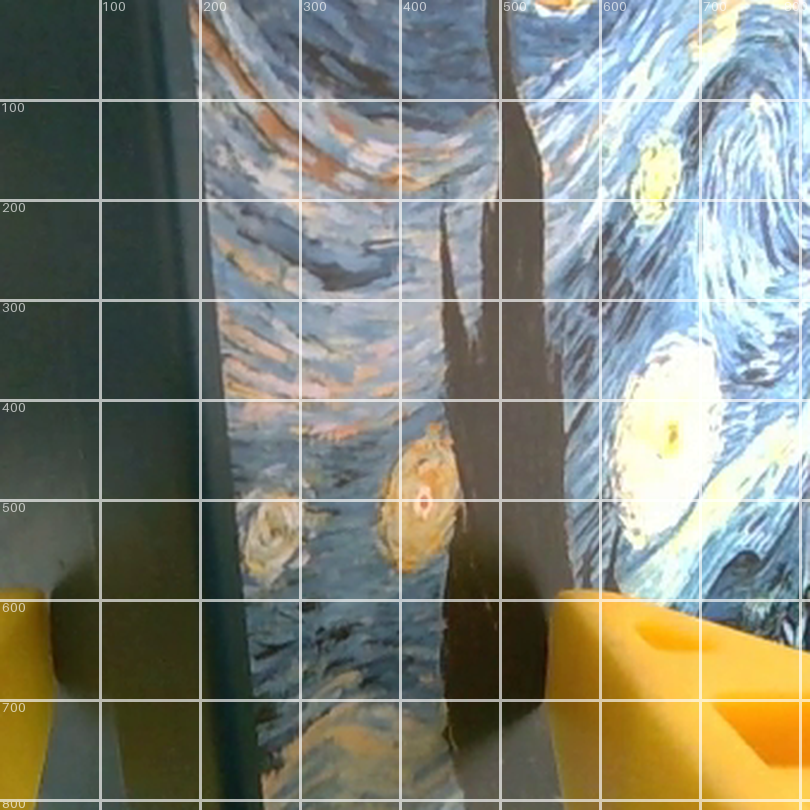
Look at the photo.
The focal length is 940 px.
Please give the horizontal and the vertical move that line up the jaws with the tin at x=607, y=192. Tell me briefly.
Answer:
It needs 28 millimeters right and 43 millimeters up.
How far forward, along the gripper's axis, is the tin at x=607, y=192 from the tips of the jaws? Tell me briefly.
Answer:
11 millimeters ahead.
